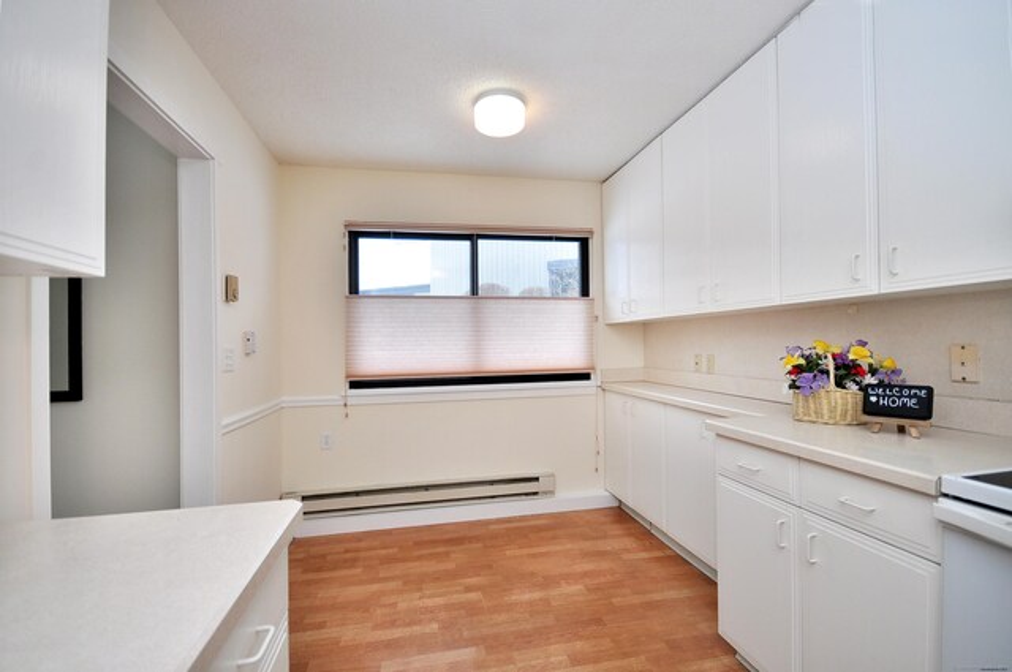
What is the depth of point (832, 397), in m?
1.556
